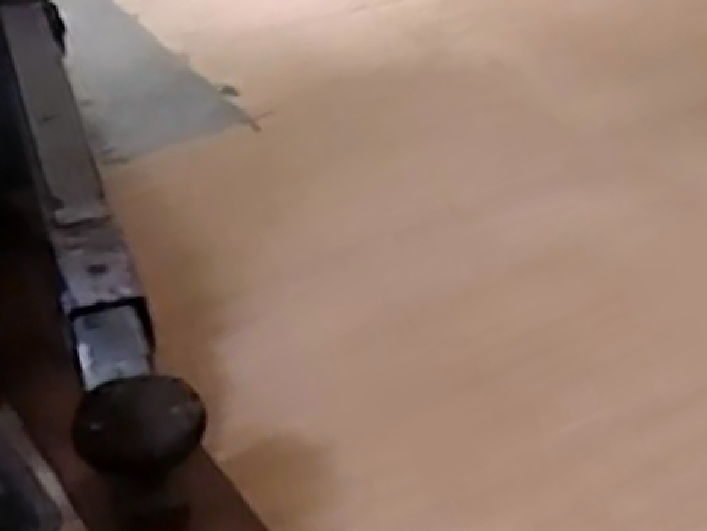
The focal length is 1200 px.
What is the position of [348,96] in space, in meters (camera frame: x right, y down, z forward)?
(-0.009, -0.293, 2.083)

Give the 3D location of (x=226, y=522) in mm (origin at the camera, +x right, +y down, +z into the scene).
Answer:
(-130, 264, 1220)

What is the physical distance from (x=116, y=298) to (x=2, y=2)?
2.521ft

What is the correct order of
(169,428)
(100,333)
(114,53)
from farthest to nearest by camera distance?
(114,53) > (100,333) > (169,428)

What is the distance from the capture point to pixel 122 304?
4.472ft

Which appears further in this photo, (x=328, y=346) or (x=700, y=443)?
(x=328, y=346)

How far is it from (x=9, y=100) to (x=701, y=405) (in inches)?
40.67

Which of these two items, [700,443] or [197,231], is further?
[197,231]

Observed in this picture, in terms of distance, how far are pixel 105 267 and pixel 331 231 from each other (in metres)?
0.40

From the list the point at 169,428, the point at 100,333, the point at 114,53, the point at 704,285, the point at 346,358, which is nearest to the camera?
the point at 169,428

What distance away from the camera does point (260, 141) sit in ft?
6.31

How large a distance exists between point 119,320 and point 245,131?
65.2 centimetres

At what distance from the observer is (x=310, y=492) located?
1.21 m

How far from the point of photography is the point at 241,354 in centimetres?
147.3

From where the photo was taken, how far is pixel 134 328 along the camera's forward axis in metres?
1.35

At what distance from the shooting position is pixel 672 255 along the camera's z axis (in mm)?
1690

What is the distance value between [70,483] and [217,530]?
0.603ft

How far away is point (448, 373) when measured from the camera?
4.727ft

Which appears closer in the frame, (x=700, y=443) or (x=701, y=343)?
(x=700, y=443)

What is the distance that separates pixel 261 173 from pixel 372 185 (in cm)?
17.5

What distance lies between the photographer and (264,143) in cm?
192.7

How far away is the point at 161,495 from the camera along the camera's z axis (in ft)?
3.88

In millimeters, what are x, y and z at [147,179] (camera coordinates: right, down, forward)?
(-309, -129, 1800)
